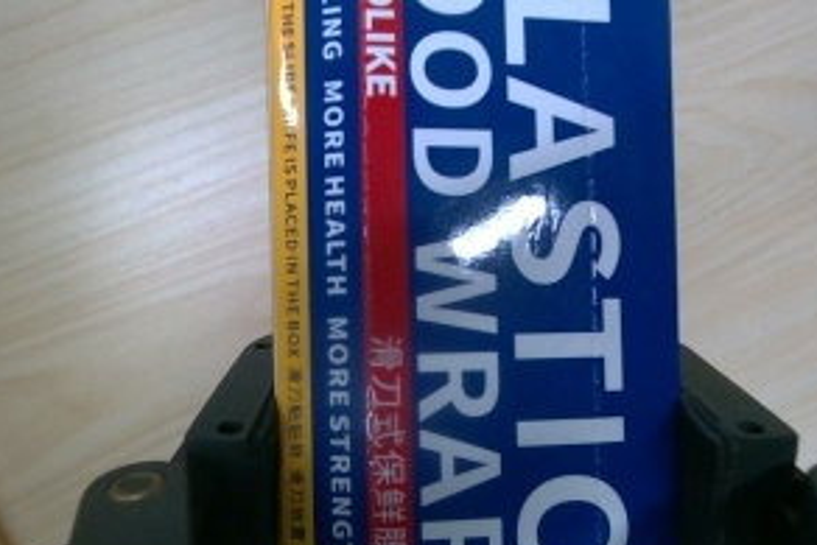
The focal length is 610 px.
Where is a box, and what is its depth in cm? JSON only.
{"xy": [477, 202], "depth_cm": 8.1}
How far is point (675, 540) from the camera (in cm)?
8.1
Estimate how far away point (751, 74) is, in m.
0.217
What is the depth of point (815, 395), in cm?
24.2
